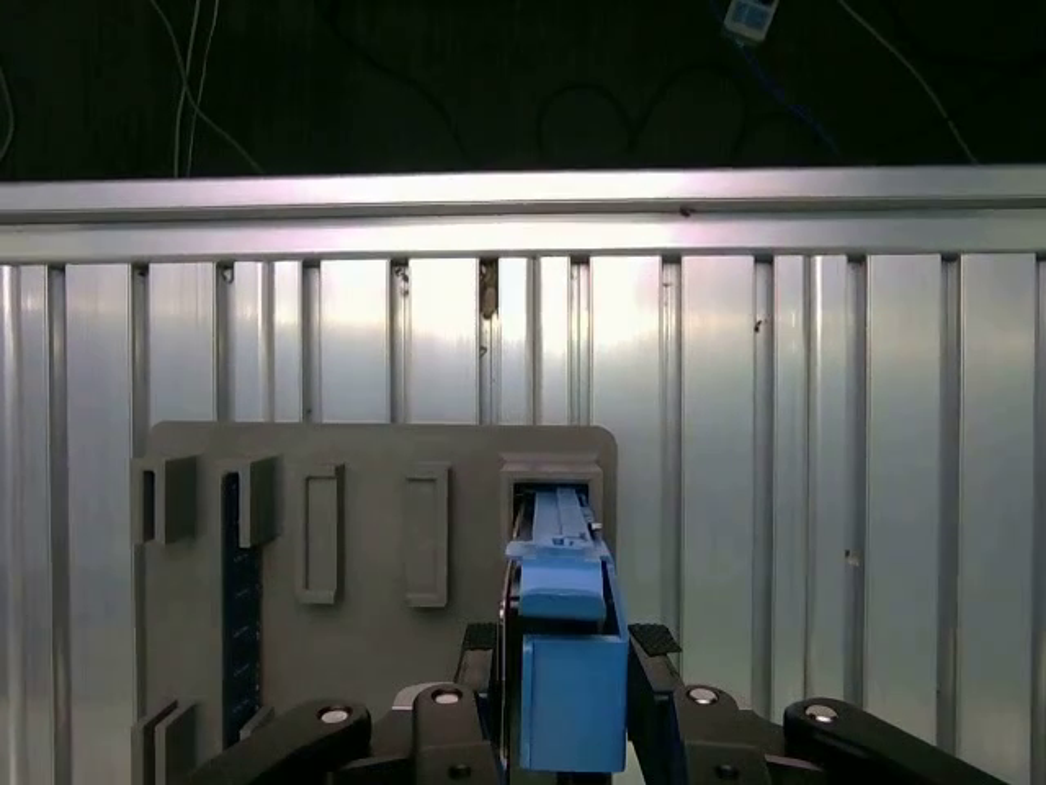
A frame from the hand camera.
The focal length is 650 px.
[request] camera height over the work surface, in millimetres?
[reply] The camera is 285 millimeters above the work surface.
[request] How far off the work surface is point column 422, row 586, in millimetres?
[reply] Measured up from the work surface, point column 422, row 586 is at 18 millimeters.
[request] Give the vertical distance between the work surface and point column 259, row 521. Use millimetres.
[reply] Relative to the work surface, the height of point column 259, row 521 is 23 millimeters.
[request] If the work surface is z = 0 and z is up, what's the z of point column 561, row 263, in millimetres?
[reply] Measured up from the work surface, point column 561, row 263 is at 0 millimeters.
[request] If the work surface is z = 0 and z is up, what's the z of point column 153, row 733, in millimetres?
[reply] Point column 153, row 733 is 25 millimeters above the work surface.
